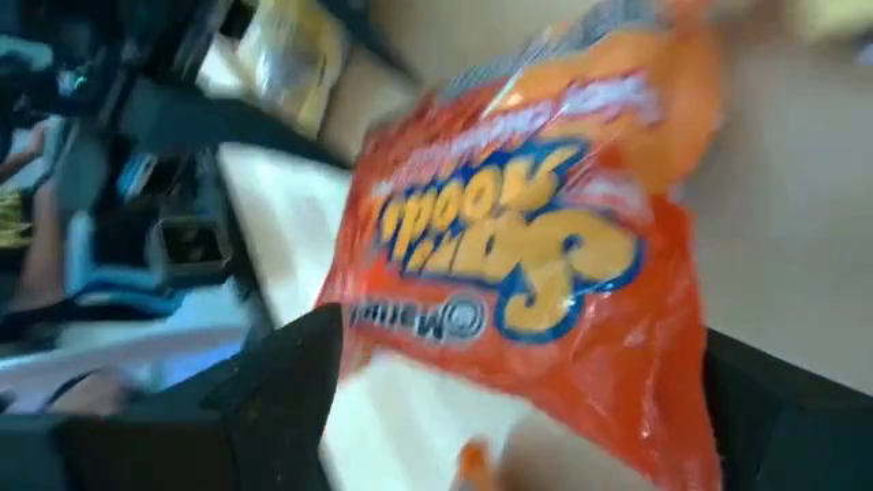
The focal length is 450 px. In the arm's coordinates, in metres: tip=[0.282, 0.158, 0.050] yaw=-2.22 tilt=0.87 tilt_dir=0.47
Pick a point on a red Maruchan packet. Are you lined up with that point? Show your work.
Red Maruchan packet: pixel (510, 274)
Going straight down, the gripper lands at: (477, 322)
Gap right in the image ~ 0.017 m
Gap up in the image ~ 0.013 m
Image right, in the arm's axes = (cos(yaw), sin(yaw)) = (cos(-2.22), sin(-2.22)) = (-0.605, -0.797)
Image up, in the arm's axes = (-sin(yaw), cos(yaw)) = (0.797, -0.605)
Move = gap right * image right + gap up * image up = 0.017 * (-0.605, -0.797) + 0.013 * (0.797, -0.605) = (0.000, -0.021) m
New position = tip + move = (0.282, 0.158) + (0.000, -0.021) = (0.282, 0.137) m
Distance to move = sqrt(0.000**2 + (-0.021)**2) = 0.021 m
Lined up (within 0.02 m)? 0.021 >= 0.02, so no
